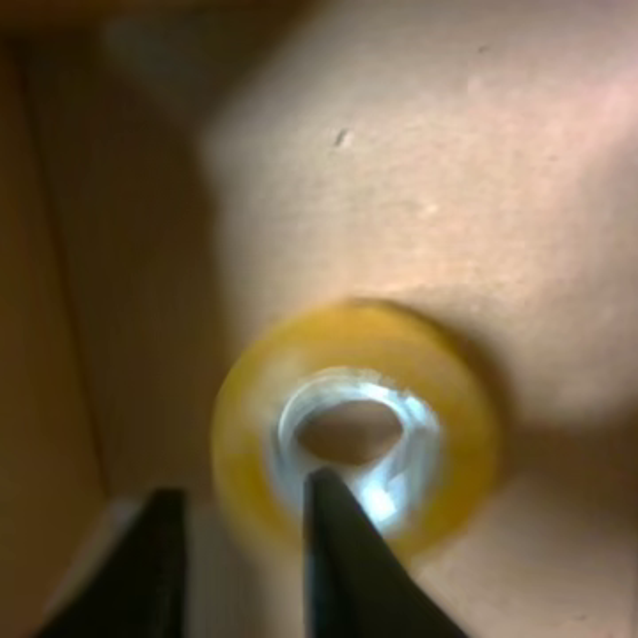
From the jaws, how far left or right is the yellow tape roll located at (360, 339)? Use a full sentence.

Taken left-right from the claw, the yellow tape roll located at (360, 339) is located 1.1 in to the right.

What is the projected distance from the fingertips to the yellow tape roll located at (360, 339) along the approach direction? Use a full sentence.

In the gripper's forward direction, the gap from the tips to the yellow tape roll located at (360, 339) measures 1.5 in.

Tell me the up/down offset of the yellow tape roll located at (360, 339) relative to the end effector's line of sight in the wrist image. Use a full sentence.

On the wrist cam picture, the yellow tape roll located at (360, 339) is away from where the fingers aim, vertically, by 0.6 in up.

